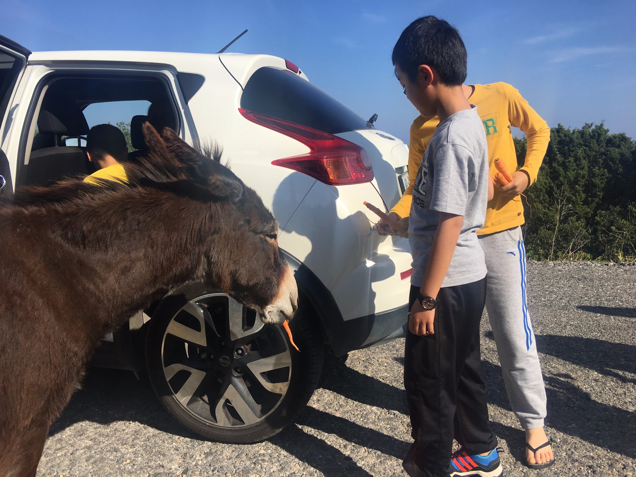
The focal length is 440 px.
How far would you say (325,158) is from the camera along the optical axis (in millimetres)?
2547

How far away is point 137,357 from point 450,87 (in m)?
2.47

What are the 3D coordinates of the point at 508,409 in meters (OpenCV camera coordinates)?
(1.37, 1.22, 3.14)

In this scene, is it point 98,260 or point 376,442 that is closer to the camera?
point 98,260

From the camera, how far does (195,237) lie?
2.03 metres

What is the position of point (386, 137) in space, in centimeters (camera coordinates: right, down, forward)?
(53, -78, 339)

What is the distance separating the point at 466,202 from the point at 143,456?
244 cm

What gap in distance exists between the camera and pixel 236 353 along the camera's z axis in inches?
108

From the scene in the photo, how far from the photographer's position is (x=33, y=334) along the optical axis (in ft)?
5.62

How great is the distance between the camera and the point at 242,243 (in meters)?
2.11

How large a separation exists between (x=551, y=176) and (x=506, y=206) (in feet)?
179

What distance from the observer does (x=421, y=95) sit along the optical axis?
1.95m

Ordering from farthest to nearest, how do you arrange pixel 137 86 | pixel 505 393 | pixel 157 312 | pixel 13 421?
pixel 137 86 → pixel 505 393 → pixel 157 312 → pixel 13 421

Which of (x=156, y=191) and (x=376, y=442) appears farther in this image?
(x=376, y=442)

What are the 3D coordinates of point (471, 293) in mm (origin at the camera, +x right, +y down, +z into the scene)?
(709, 255, 2027)

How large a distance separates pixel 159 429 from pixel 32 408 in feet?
4.61

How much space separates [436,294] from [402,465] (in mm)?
1054

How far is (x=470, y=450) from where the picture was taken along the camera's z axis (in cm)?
241

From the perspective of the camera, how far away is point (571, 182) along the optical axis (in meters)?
48.9

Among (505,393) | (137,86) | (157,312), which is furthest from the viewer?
(137,86)

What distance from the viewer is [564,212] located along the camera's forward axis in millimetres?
30469

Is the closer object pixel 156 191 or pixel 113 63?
pixel 156 191

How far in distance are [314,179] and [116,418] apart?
2240 millimetres
